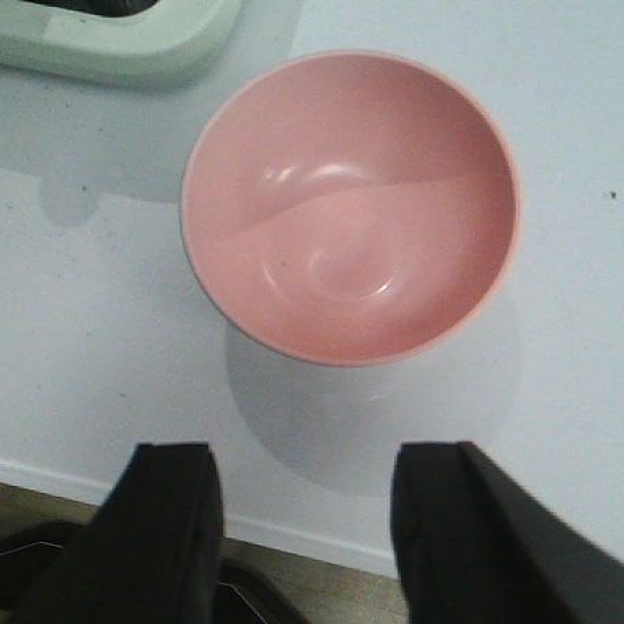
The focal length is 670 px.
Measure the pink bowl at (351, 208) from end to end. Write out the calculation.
True span ≈ 13.4 cm
Opposite edges: (181, 208), (516, 208)
Apparent span = 516 - 181 = 335 px
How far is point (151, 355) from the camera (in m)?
0.317
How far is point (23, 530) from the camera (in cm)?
100.7
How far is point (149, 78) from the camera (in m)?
0.311
